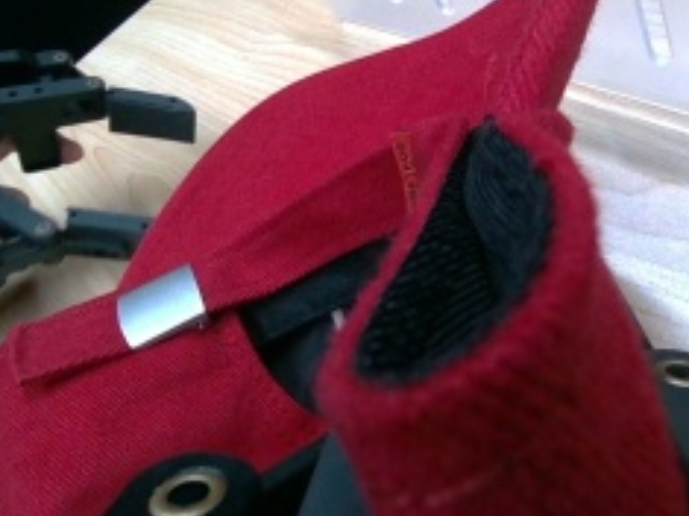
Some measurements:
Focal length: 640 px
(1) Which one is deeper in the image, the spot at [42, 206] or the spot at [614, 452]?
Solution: spot at [42, 206]
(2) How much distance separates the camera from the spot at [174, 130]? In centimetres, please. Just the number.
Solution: 32.9
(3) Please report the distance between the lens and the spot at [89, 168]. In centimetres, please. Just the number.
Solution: 43.5
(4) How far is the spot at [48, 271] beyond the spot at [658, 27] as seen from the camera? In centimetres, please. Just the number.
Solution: 18.2
